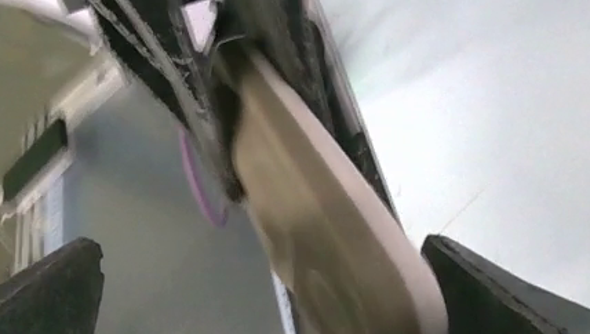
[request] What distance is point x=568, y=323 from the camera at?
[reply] About 89 mm.
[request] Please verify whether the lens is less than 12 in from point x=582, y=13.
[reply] No.
